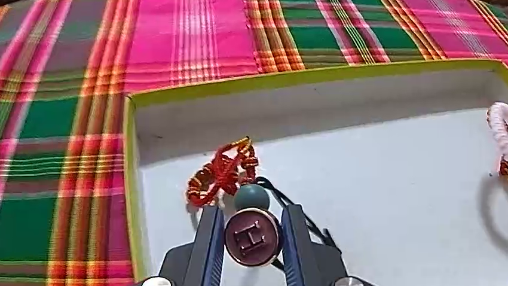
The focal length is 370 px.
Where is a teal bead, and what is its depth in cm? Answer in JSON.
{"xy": [250, 195], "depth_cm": 13.2}
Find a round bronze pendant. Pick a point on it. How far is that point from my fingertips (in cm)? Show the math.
Where the fingertips would meet: pixel (253, 217), depth ≈ 13.1 cm
Round bronze pendant: pixel (253, 241), depth ≈ 12.3 cm
Ahead = object depth − fingertip depth = 12.3 − 13.1 = -0.8 cm
Right of the fingertips ≈ 0.0 cm
Down from the fingertips ≈ 0.7 cm
Total distance = √(ahead² + right² + down²) = √((-0.8)² + 0.0² + 0.7²) = 1.1 cm
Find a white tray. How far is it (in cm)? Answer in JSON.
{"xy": [386, 155], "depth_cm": 21.2}
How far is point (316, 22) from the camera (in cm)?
30.8
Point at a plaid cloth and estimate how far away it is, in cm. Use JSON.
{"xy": [14, 203], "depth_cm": 16.5}
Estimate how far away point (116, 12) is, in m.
0.294
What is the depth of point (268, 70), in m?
0.259
